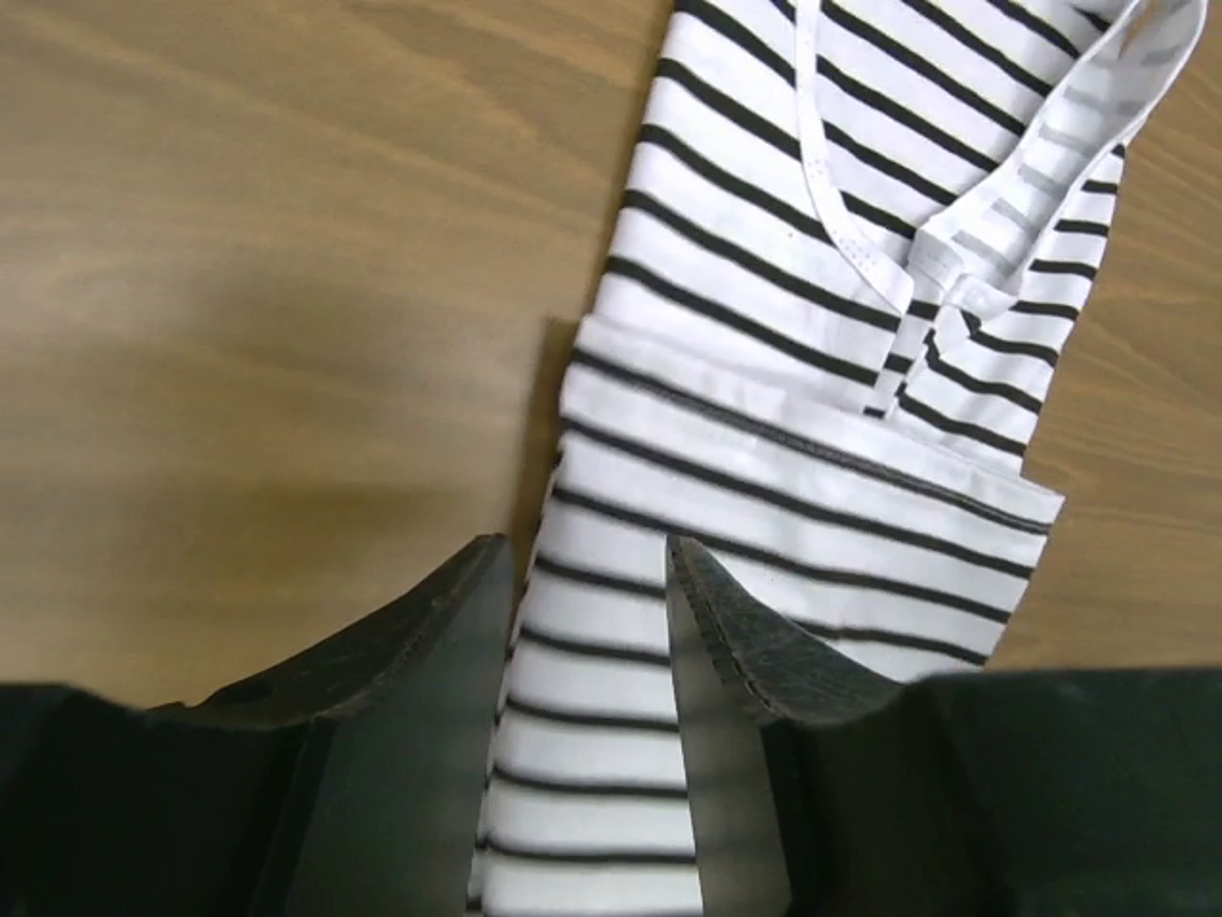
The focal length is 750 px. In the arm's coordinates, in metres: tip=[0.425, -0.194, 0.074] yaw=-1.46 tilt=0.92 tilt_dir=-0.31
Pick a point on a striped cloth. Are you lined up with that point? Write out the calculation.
Striped cloth: pixel (821, 383)
Spot straight below the gripper: (490, 514)
Offset right in the image: about 0.108 m
Offset up in the image: about 0.035 m
Image right, in the arm's axes = (cos(yaw), sin(yaw)) = (cos(-1.46), sin(-1.46)) = (0.111, -0.994)
Image up, in the arm's axes = (-sin(yaw), cos(yaw)) = (0.994, 0.111)
Move = offset right * image right + offset up * image up = 0.108 * (0.111, -0.994) + 0.035 * (0.994, 0.111) = (0.047, -0.103) m
Goal = tip + move = (0.425, -0.194) + (0.047, -0.103) = (0.472, -0.297) m
Distance to move = sqrt(0.047^2 + (-0.103)^2) = 0.113 m
Lined up (within 0.02 m)? 0.113 >= 0.02, so no
